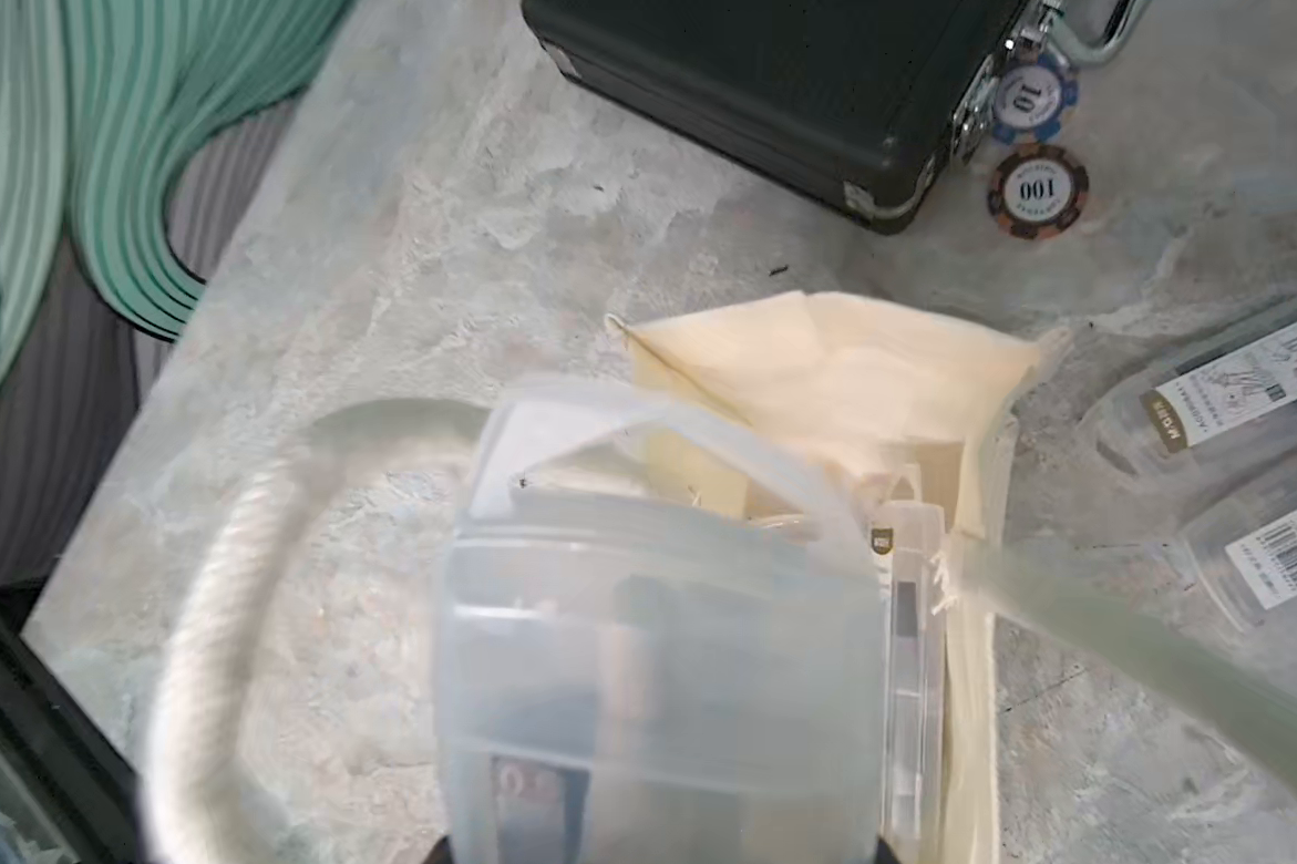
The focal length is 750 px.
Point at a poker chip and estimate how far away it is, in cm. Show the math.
Position in the image: (1040, 177)
Endpoints: (1032, 239), (1044, 144)
Apparent size = sqrt((1044 - 1032)**2 + (239 - 144)**2) = 96 px
True size ~ 4.2 cm
Distance from the camera = focal length * true size / apparent size = 750 * 4.2 / 96 = 32.8 cm
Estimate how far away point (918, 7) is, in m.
0.294
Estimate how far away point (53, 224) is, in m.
0.437
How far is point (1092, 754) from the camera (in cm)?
29.0
